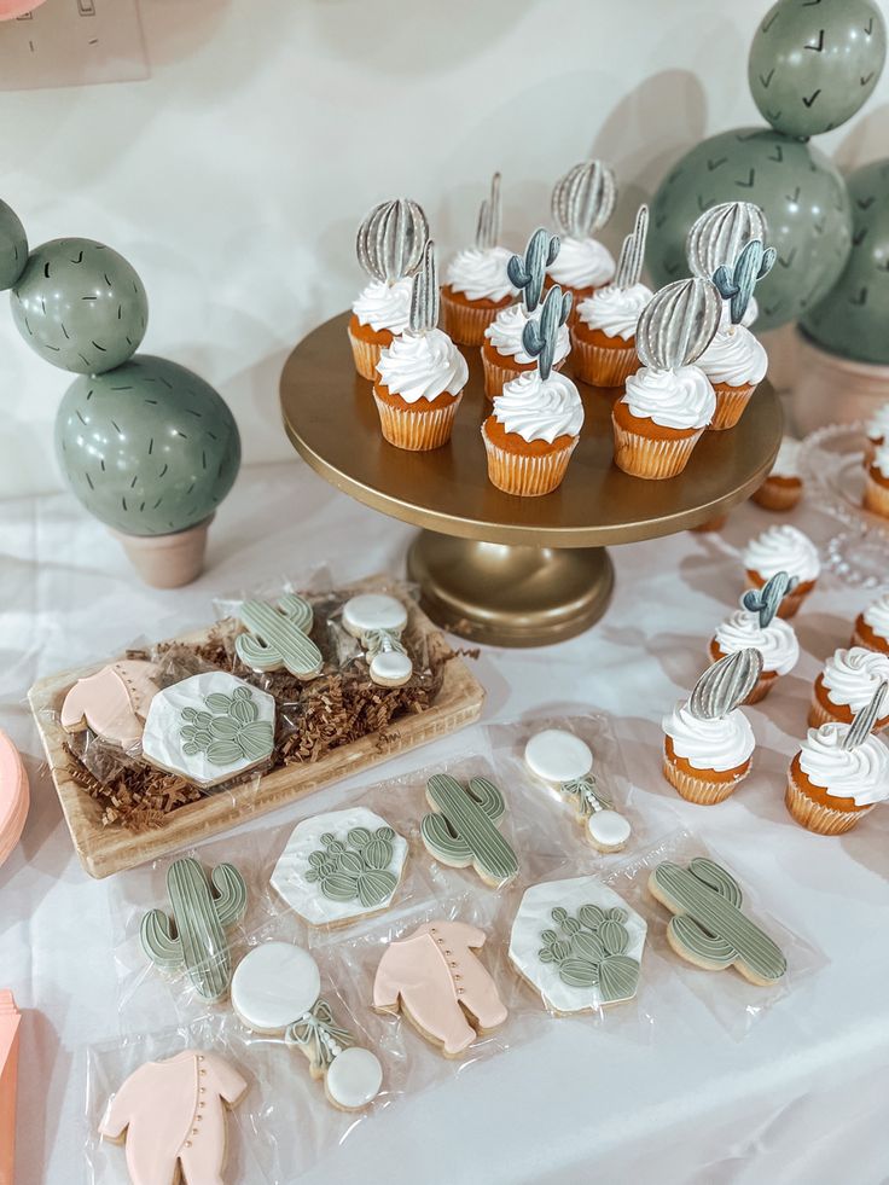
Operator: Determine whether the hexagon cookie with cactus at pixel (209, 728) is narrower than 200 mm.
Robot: Yes.
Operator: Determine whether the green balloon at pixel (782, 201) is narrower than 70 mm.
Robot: No.
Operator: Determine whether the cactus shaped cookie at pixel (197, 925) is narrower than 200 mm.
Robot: Yes.
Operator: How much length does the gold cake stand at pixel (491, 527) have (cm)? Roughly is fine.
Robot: Roughly 27 cm.
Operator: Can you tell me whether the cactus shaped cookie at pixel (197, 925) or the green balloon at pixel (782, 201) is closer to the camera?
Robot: The cactus shaped cookie.
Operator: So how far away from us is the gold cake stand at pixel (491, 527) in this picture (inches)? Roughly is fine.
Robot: Roughly 31 in.
